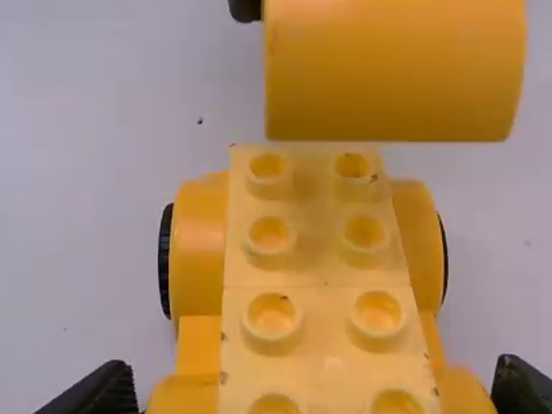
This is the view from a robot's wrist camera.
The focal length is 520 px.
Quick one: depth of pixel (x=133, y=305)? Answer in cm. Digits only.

12.9

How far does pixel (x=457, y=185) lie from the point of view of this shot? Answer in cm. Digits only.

15.8

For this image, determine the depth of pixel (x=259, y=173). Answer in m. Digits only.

0.105

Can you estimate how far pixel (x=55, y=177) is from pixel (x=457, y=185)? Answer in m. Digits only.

0.122

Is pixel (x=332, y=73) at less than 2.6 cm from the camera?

No

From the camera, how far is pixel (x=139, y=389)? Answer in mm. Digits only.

114

